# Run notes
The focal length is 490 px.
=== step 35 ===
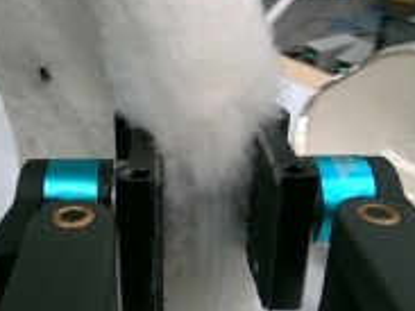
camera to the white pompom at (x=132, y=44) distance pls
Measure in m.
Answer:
0.096
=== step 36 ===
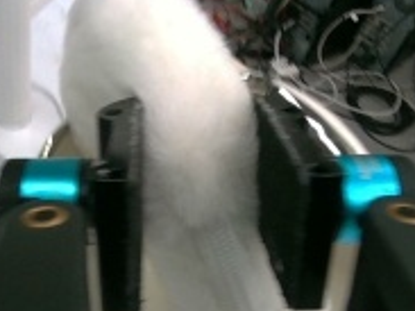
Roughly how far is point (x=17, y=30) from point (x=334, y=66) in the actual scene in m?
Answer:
1.494
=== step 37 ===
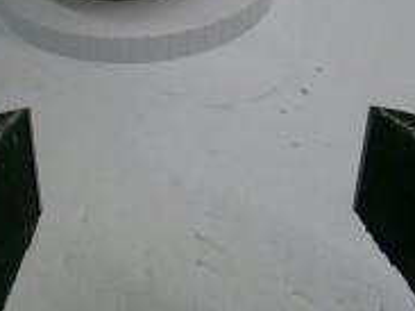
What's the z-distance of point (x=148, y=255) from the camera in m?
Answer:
0.170
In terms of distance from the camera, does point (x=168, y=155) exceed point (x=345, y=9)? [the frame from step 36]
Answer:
no
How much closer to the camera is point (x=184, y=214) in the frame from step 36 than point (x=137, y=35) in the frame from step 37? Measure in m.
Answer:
0.126
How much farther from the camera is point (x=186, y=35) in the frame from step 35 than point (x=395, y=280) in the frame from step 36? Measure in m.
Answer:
0.029
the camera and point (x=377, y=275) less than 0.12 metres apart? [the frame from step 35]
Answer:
yes
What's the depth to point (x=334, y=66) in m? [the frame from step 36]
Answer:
1.620
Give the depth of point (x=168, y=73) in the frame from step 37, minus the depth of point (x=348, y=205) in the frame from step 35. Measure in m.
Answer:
0.160
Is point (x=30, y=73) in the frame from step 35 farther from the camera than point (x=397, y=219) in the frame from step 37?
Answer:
yes
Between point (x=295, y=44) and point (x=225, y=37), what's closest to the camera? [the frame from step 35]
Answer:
point (x=225, y=37)
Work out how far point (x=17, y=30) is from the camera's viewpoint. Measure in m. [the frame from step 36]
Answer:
0.225
